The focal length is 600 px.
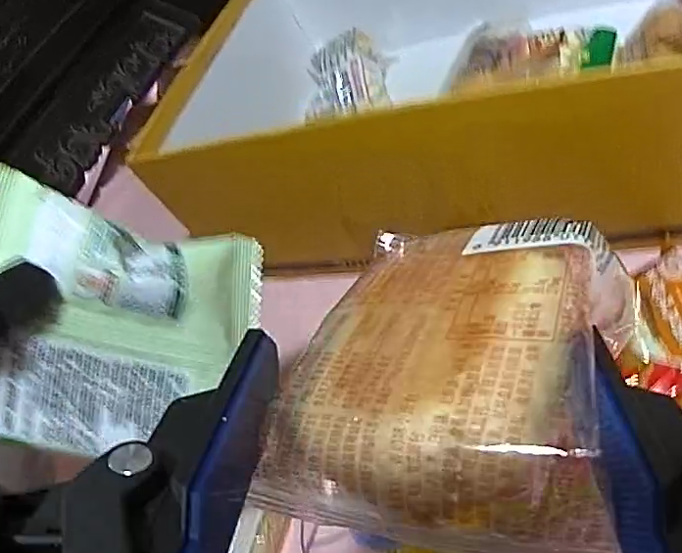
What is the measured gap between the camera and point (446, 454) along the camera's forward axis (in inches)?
3.76

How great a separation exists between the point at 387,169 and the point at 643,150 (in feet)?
0.376

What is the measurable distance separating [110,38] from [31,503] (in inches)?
23.19

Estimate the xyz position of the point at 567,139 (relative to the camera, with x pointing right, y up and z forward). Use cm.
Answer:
(9.1, 5.4, 22.6)

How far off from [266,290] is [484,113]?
21.3cm

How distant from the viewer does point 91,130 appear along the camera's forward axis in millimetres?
525

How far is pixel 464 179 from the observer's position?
26.4 cm

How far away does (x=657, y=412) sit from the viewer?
0.081 metres

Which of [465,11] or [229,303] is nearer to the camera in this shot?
[229,303]

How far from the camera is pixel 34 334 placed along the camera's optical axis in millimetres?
177

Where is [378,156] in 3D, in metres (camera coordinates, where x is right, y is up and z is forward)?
(0.017, 0.054, 0.265)

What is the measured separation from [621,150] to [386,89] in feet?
0.801

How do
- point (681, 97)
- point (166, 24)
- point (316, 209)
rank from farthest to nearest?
point (166, 24) → point (316, 209) → point (681, 97)

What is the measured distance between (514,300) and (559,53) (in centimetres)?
30.8

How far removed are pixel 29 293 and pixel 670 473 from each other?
0.169 meters

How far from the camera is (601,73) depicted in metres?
0.196

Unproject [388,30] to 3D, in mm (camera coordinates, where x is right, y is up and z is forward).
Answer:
(36, 201, 466)

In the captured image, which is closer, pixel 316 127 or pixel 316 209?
pixel 316 127

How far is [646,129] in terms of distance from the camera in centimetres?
21.1

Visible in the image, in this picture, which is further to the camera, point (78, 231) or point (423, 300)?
point (78, 231)

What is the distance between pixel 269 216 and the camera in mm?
332

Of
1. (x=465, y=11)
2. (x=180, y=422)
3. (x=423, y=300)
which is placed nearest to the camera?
(x=180, y=422)

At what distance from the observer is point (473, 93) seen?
22.2cm
